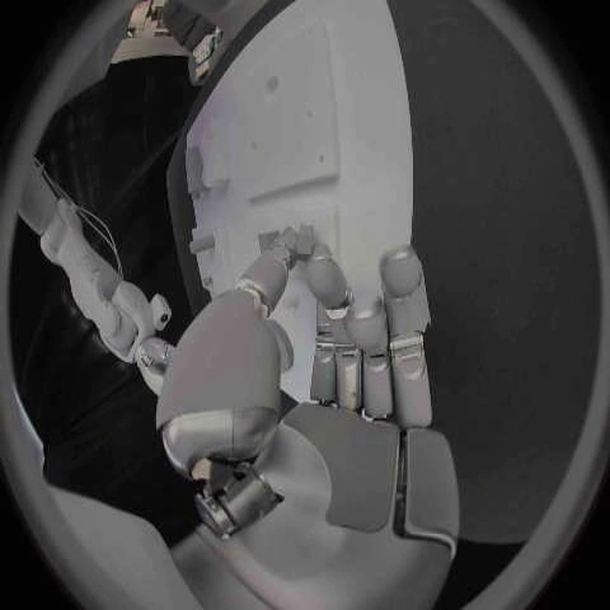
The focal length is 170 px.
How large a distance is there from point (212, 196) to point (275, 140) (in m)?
0.160

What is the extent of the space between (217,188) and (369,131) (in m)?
0.218

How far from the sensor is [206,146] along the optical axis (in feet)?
0.615

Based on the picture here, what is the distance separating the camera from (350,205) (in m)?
0.113

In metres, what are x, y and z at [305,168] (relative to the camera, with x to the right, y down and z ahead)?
(-0.002, -0.084, 0.116)

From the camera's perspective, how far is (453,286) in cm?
8.8

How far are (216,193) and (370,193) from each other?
0.226m

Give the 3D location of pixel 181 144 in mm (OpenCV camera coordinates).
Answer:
(-320, -325, 289)

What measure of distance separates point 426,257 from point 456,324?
4.4 centimetres

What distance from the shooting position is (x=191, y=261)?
0.414 metres

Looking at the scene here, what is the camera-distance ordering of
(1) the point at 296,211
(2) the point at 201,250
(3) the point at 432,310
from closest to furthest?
1. (3) the point at 432,310
2. (1) the point at 296,211
3. (2) the point at 201,250

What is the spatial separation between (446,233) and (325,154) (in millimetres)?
90

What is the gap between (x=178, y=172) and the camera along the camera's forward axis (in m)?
0.333

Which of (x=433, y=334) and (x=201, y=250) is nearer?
(x=433, y=334)

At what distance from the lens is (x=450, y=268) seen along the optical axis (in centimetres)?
8.6

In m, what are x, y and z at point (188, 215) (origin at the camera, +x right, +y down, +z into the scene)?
(-0.295, -0.178, 0.344)

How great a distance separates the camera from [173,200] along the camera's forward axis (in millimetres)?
417

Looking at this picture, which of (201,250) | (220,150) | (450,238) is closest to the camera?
(450,238)

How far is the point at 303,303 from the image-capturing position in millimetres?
173

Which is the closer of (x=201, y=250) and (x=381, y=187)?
(x=381, y=187)

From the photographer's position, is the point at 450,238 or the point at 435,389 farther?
the point at 435,389

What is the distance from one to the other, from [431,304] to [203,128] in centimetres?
35.0

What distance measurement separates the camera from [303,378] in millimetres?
215
